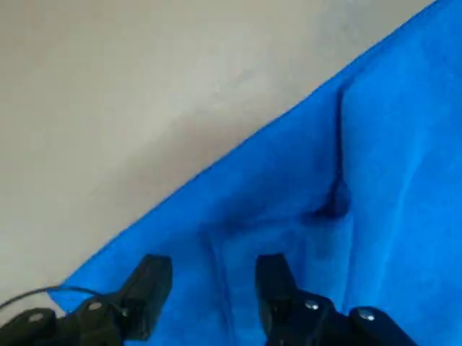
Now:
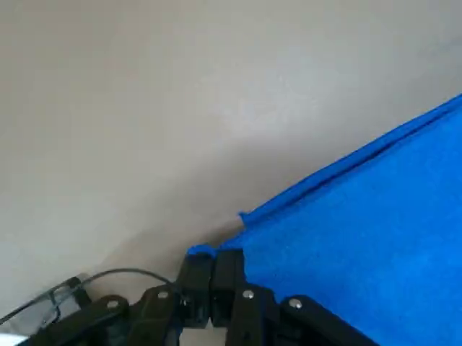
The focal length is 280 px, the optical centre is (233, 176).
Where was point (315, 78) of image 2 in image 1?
[99, 131]
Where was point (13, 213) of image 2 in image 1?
out of view
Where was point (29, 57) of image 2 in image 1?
out of view
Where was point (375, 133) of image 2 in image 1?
[176, 185]
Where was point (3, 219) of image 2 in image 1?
out of view
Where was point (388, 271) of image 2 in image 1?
[214, 327]
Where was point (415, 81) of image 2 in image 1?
[208, 124]
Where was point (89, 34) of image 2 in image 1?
out of view
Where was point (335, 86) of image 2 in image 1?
[123, 138]
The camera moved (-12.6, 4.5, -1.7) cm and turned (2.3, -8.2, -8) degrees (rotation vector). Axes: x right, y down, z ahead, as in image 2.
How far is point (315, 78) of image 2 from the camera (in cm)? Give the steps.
In image 1: (99, 131)
Lens distortion: small
Without the rotation = (99, 131) rotated by (-2.3, 8.2, 8) degrees = (152, 130)
Shift in x = 152 - 315 = -163 px
Pixels from centre = 152 - 233 = -81 px
Depth = (focal length · move right - pixels from centre · move ahead) / shift = (280 · (-12.6) - (-81) · (-1.7)) / (-163) = (-3528 - 137.7) / (-163) = -3665.7 / (-163) = 22.5 cm
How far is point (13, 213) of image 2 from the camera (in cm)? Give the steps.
In image 1: out of view, so can't triangulate
Depth by eye ≈ 27.3 cm
